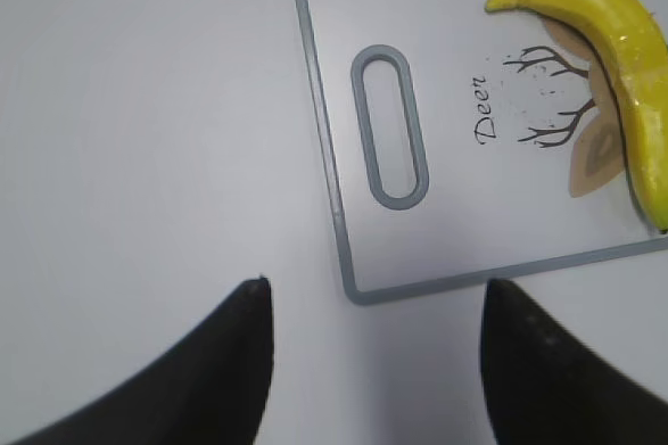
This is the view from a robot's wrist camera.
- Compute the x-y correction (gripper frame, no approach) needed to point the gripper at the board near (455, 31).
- Move the gripper 5.7 centimetres to the right and 3.0 centimetres up.
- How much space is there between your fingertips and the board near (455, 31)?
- 29.8 centimetres, roughly.
